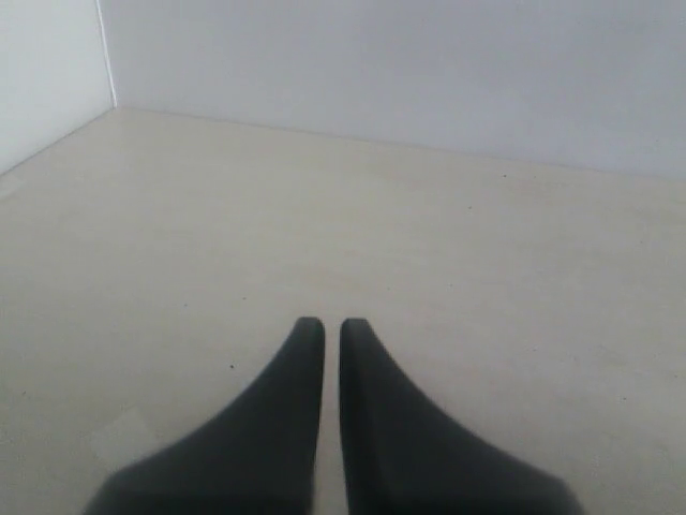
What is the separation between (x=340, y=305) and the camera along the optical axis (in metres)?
0.41

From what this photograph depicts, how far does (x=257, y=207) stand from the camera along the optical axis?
532 mm

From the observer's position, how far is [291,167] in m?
0.61

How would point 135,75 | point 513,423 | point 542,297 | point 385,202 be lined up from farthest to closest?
point 135,75, point 385,202, point 542,297, point 513,423

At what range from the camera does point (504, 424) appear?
0.33 metres

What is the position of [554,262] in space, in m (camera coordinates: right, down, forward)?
(0.191, 0.026, 0.475)

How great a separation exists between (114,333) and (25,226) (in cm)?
18.3

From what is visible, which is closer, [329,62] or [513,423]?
[513,423]

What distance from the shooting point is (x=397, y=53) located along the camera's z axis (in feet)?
2.02

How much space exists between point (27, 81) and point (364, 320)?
0.46 metres

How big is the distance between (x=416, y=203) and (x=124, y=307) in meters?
0.30

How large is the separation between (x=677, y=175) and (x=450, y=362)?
0.44 meters

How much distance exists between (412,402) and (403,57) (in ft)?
1.93

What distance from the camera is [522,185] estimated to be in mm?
599

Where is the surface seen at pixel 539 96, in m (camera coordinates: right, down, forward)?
(0.228, -0.157, 0.609)

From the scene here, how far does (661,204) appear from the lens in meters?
0.57

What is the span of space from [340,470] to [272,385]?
240 mm

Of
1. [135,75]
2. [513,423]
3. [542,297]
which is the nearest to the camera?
[513,423]

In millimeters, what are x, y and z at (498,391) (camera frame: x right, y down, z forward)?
(104, 103, 348)

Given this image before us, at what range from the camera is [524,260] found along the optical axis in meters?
0.48

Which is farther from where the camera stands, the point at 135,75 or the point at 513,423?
the point at 135,75

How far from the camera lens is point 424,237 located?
49.9cm

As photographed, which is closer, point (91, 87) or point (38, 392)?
point (38, 392)
